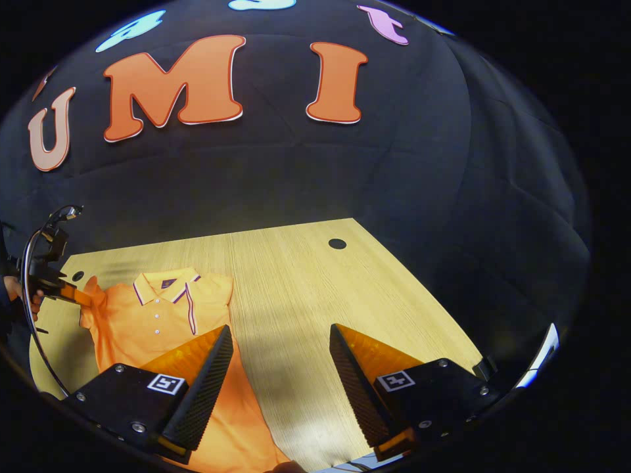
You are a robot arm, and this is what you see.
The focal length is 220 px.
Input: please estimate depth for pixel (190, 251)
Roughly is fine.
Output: 0.51 metres
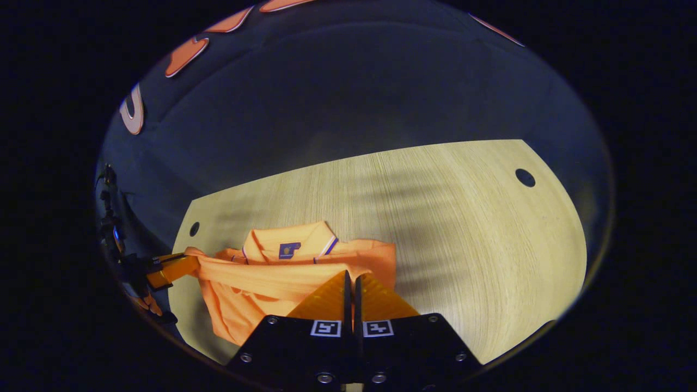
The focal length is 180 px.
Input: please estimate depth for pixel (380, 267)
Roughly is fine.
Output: 0.20 metres
